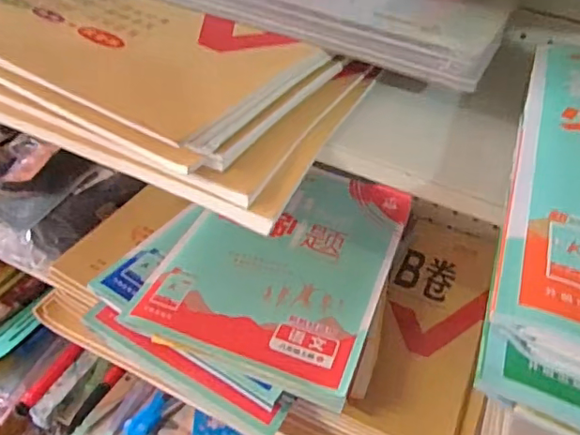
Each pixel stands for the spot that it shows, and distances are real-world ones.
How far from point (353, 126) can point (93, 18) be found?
0.642 ft

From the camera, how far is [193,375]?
46.7 centimetres

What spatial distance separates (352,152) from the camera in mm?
340

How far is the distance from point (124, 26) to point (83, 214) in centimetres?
31.1

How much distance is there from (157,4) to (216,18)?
48mm

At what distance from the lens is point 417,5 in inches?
18.12

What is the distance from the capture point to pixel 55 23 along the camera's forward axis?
0.37 meters

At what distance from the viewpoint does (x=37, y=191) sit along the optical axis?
0.63 meters

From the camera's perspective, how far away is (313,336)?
0.47 m

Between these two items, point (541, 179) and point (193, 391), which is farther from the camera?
point (193, 391)

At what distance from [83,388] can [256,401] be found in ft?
1.93

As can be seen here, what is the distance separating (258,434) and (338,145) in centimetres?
25.8

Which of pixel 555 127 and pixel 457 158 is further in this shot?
pixel 457 158

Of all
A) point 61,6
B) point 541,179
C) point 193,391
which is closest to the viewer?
point 541,179

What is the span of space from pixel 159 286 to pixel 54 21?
0.24 m

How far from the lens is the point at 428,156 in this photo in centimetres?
34.7

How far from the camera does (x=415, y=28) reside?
364mm

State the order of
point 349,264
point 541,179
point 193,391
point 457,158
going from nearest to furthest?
point 541,179
point 457,158
point 193,391
point 349,264

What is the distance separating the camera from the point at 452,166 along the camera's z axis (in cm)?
34.0

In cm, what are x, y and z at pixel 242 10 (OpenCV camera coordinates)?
(-3.5, -15.1, 39.7)

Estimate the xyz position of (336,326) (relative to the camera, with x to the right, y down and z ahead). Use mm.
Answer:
(41, 98, 485)

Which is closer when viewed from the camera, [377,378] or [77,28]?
[77,28]

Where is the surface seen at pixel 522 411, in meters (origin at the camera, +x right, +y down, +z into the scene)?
(0.090, 0.075, 0.211)
